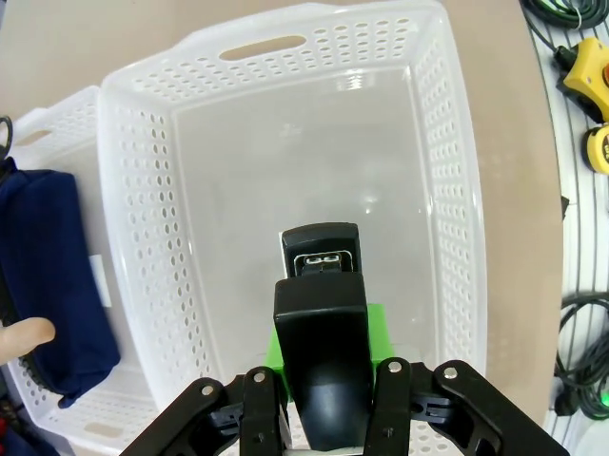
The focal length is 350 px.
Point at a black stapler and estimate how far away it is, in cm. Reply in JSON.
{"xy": [321, 314], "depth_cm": 9.2}
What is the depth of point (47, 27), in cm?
26.2
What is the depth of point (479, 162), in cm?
22.7
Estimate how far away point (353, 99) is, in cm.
23.1
